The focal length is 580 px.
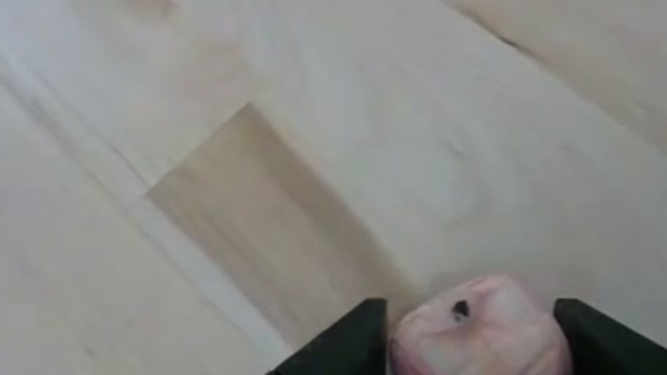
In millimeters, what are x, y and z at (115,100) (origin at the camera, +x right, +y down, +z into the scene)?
(-52, -21, 153)

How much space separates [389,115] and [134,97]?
64mm

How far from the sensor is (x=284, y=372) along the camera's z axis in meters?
0.074

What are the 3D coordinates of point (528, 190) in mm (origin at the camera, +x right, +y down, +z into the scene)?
(42, 0, 120)

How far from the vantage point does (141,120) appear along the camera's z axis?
0.149 metres

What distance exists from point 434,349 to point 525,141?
0.184 ft

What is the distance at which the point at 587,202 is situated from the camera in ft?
0.381

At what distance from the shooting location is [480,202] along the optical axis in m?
0.121

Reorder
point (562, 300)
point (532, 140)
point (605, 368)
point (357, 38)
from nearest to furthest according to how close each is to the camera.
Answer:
point (605, 368)
point (562, 300)
point (532, 140)
point (357, 38)

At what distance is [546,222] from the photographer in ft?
0.382

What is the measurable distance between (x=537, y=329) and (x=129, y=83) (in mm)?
116

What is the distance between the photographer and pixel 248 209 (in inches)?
5.23

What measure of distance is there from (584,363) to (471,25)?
0.088m

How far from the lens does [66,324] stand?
0.131 meters

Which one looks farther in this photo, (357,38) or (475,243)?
(357,38)

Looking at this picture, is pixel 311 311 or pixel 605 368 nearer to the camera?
pixel 605 368

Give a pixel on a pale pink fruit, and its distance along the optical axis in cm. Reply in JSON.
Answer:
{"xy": [478, 370], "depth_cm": 8.7}

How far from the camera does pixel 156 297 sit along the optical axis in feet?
0.424
